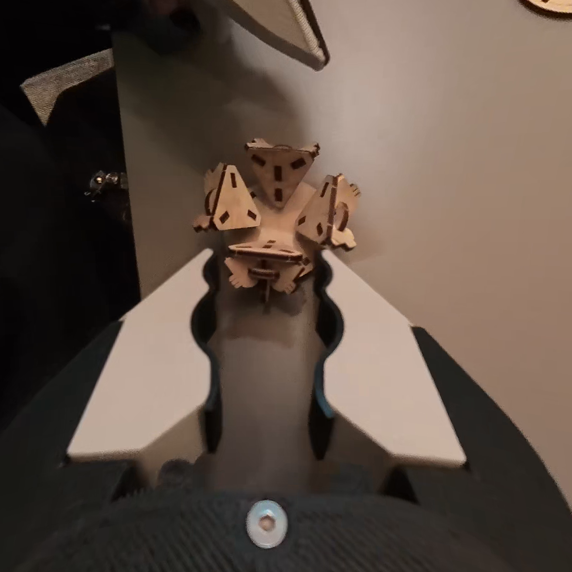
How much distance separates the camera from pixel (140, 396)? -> About 7.1 centimeters.
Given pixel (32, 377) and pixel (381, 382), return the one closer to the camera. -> Pixel (381, 382).
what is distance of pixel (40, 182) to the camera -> About 18.0 centimeters.
